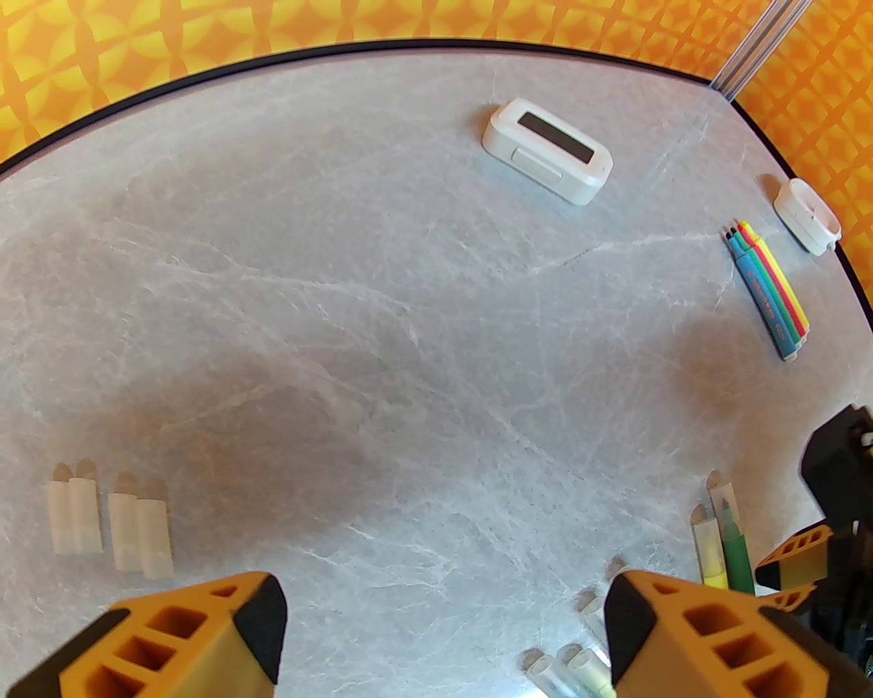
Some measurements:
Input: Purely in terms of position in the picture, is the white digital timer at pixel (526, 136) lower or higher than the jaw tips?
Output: Higher
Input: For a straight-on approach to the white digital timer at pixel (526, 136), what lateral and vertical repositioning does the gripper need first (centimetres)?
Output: Right by 7.7 centimetres; up by 9.5 centimetres
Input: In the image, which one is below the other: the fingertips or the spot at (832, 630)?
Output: The spot at (832, 630)
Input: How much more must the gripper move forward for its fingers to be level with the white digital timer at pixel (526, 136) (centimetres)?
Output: Approx. 24.9 centimetres
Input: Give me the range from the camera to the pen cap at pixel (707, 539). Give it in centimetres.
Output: Approx. 22.3 centimetres
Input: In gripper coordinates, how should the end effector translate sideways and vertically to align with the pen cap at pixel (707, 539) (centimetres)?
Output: Right by 17.3 centimetres; down by 11.1 centimetres
